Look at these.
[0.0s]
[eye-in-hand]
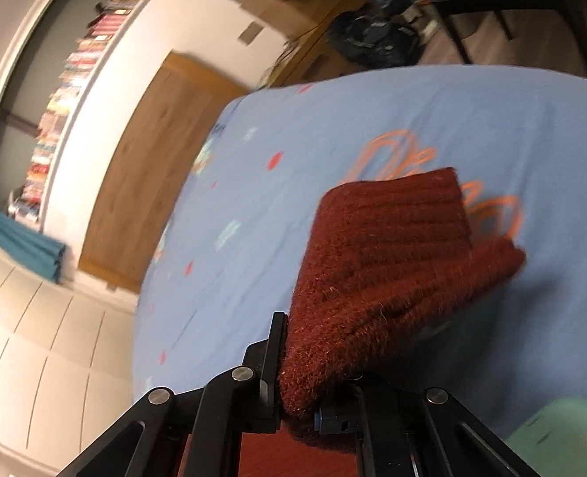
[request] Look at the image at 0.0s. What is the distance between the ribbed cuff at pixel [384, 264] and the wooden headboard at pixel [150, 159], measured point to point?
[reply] Taking depth into account, the ribbed cuff at pixel [384, 264] and the wooden headboard at pixel [150, 159] are 162 cm apart.
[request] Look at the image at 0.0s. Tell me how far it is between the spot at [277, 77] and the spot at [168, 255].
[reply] The distance separating the spot at [277, 77] and the spot at [168, 255] is roughly 101 cm.
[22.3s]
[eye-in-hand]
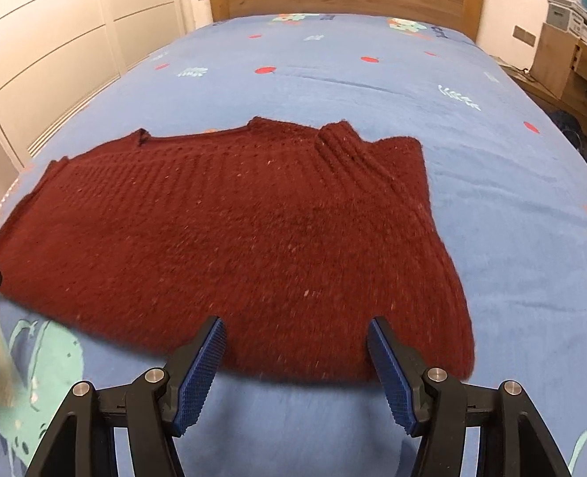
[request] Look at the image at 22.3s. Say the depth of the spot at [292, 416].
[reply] Measured from the camera, the spot at [292, 416] is 13 cm away.
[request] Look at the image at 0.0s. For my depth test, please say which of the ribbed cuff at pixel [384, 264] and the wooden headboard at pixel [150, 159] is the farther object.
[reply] Between the wooden headboard at pixel [150, 159] and the ribbed cuff at pixel [384, 264], the one that lies farther from the camera is the wooden headboard.
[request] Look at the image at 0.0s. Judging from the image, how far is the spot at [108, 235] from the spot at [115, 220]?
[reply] A straight line from the spot at [108, 235] to the spot at [115, 220] would be 13 cm long.
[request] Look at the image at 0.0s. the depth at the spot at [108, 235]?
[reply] The range from the camera to the spot at [108, 235] is 148 cm.
